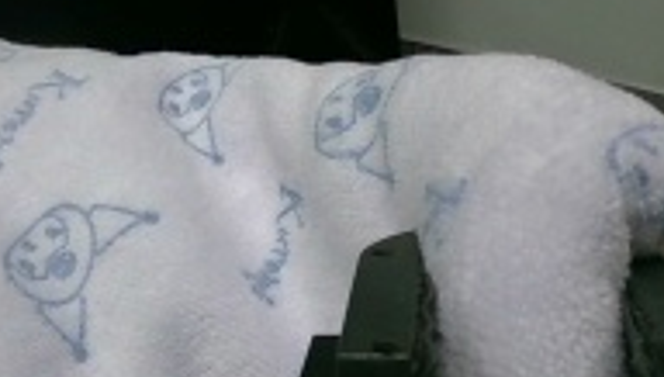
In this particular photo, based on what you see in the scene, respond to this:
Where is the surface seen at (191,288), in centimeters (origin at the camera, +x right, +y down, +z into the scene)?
(-2.0, 1.5, 11.5)

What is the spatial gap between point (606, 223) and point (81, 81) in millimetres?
110

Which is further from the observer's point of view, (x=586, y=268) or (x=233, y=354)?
(x=233, y=354)

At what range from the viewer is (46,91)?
6.08 inches

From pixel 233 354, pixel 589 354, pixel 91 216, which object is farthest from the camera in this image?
pixel 91 216

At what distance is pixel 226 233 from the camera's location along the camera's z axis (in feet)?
0.40

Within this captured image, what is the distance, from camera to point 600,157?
0.288 ft

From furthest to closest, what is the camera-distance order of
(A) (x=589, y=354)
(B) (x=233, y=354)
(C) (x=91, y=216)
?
(C) (x=91, y=216)
(B) (x=233, y=354)
(A) (x=589, y=354)

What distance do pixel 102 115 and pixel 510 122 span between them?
0.273 feet

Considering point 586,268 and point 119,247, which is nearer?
point 586,268

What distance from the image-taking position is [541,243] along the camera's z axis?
0.09 metres

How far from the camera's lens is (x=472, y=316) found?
0.09m

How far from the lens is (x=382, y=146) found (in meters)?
0.12

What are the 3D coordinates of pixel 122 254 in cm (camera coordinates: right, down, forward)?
(-3.2, 1.0, 12.2)

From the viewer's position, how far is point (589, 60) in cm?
139.0

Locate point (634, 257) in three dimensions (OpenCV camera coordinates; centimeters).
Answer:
(3.9, 0.9, 9.1)

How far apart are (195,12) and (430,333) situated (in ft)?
3.88

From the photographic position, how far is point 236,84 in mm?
146

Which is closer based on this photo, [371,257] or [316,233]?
[371,257]

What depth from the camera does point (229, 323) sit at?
11.0cm

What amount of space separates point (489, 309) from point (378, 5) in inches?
51.51

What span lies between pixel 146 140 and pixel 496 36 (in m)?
1.41
